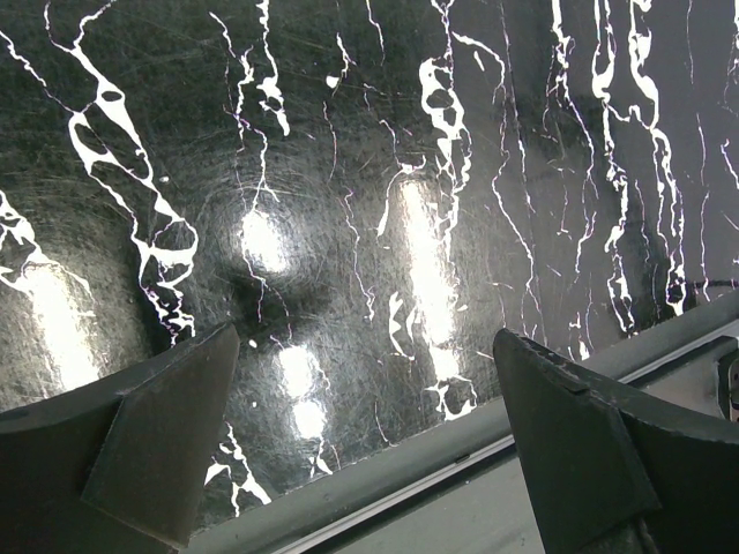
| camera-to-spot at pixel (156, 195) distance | 0.192 meters |
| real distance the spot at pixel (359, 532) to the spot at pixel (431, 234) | 0.171 meters |
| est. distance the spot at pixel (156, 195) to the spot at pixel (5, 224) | 0.055 meters |
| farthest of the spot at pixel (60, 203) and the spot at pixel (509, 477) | the spot at pixel (509, 477) |
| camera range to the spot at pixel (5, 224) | 0.171 meters |
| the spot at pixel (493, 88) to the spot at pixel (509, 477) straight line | 0.241 meters |
